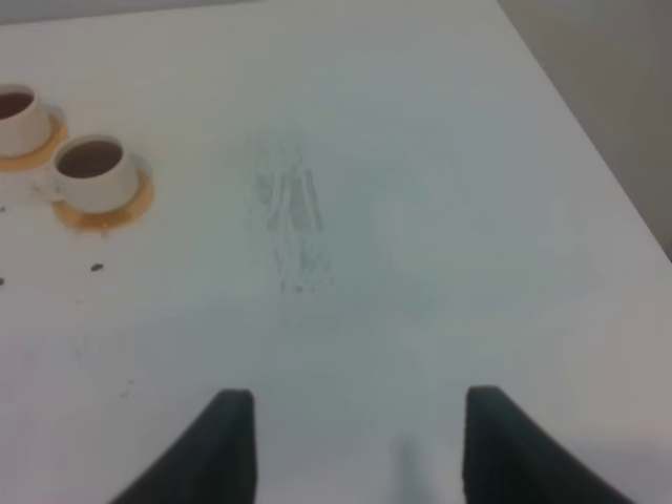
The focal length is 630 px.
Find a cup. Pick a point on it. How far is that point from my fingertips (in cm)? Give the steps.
Where the fingertips would meet: at (358, 418), depth ≈ 12.0 cm
Cup: at (24, 116), depth ≈ 49.1 cm
Ahead = object depth - fingertip depth = 49.1 - 12.0 = 37.1 cm
Right of the fingertips ≈ -24.2 cm
Down from the fingertips ≈ -13.9 cm
Straight-line distance = sqrt(ahead^2 + right^2 + down^2) = sqrt(37.1^2 + (-24.2)^2 + (-13.9)^2) = 46.4 cm
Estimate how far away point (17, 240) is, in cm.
47.0
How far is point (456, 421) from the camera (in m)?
0.378
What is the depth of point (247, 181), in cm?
51.3
